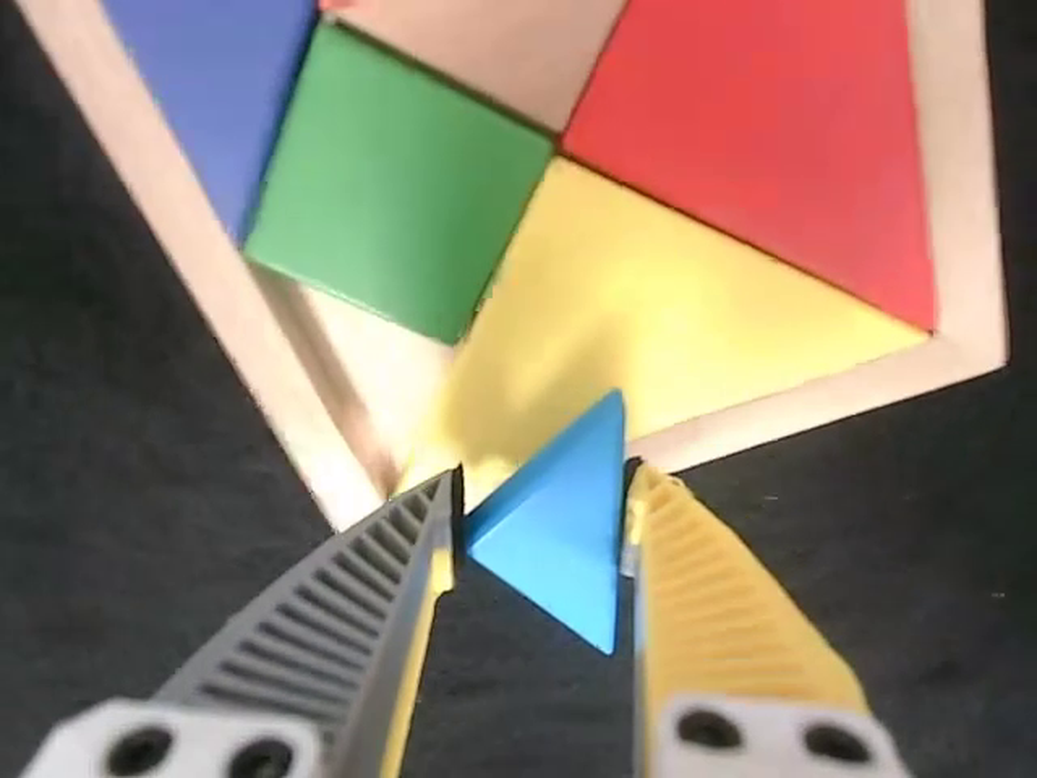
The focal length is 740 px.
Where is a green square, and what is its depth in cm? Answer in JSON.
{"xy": [401, 182], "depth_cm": 10.9}
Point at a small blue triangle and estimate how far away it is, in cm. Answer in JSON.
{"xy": [545, 530], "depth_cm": 12.2}
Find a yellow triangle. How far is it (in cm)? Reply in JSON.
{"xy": [618, 292], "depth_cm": 11.8}
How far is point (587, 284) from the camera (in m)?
0.12
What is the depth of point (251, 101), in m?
0.10
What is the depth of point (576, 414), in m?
0.13
